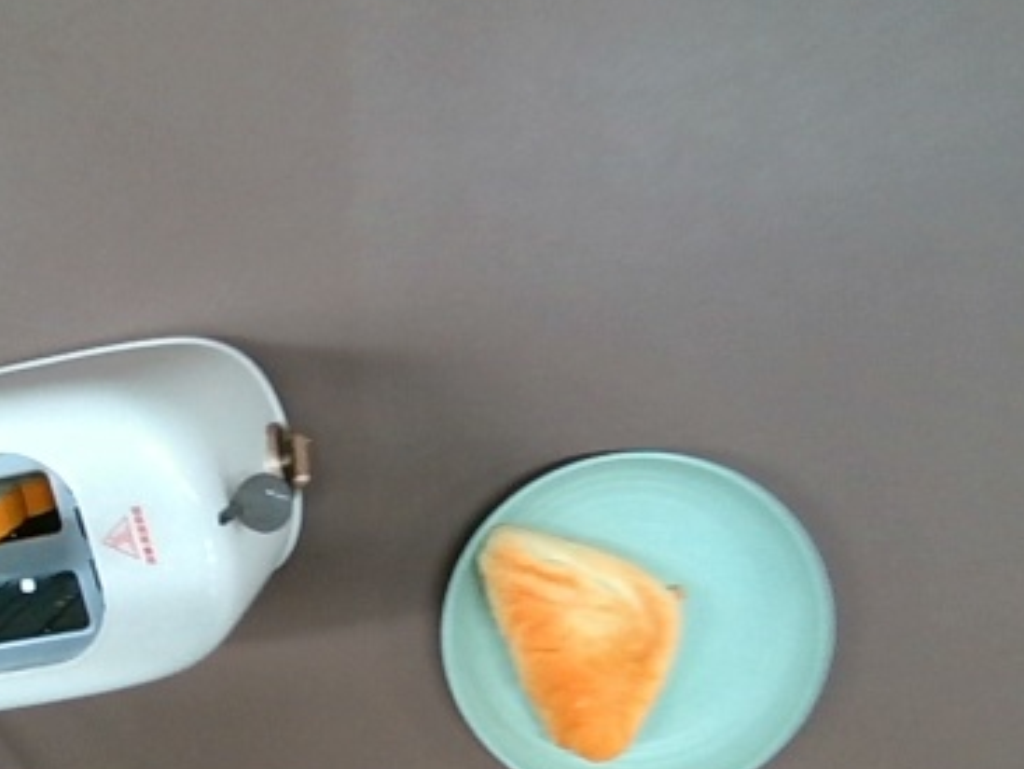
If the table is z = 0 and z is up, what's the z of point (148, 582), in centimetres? 16.2
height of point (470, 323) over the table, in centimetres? 0.0
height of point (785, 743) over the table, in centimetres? 1.6
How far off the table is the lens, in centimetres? 55.8
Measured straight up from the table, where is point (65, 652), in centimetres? 15.7
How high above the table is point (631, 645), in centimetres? 4.2
